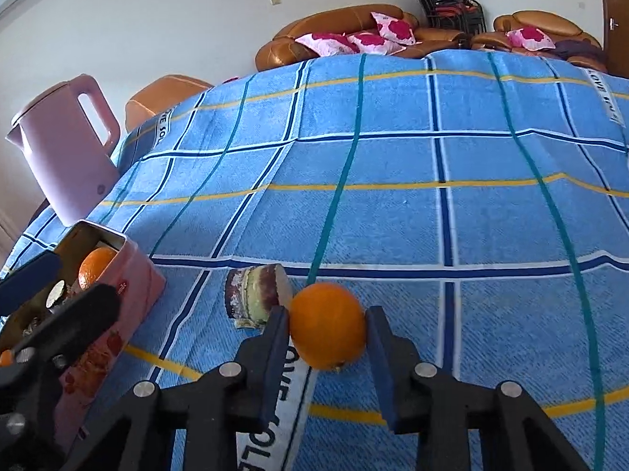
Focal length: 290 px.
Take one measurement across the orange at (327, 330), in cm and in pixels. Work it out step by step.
Real size ≈ 3.8 cm
Edges: (326, 282), (328, 369)
Apparent size = sqrt((328 - 326)^2 + (369 - 282)^2) = 87 px
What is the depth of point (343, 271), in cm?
16.8
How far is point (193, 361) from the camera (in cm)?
14.3
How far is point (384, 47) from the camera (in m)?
2.015
